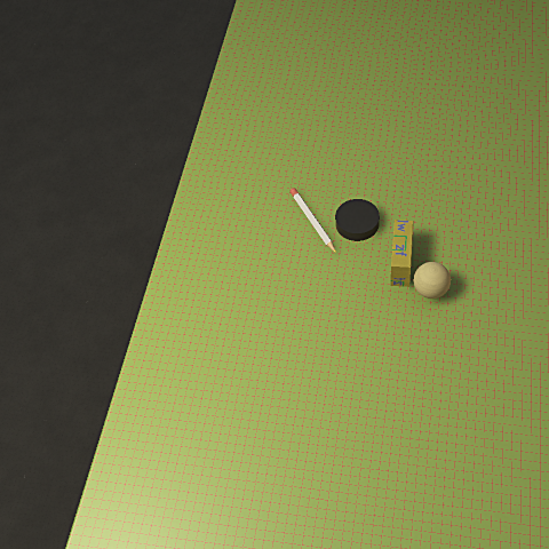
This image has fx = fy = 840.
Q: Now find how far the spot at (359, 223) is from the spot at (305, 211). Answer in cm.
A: 7.3 centimetres
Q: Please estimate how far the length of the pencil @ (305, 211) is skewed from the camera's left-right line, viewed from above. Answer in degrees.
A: 63 deg
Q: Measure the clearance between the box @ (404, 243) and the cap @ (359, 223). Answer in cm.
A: 2.4 centimetres
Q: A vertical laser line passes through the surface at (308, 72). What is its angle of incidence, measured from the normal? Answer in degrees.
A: 0 deg
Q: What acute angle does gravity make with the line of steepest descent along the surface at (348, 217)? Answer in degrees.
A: 90 deg
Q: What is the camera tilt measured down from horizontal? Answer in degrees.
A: 55 deg
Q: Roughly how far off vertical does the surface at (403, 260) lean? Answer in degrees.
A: 89 deg
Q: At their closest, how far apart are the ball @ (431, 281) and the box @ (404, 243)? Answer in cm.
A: 0.5 centimetres
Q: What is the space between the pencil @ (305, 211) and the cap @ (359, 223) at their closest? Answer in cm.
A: 1.5 centimetres
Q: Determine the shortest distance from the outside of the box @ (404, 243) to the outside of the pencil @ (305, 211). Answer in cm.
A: 6.9 centimetres
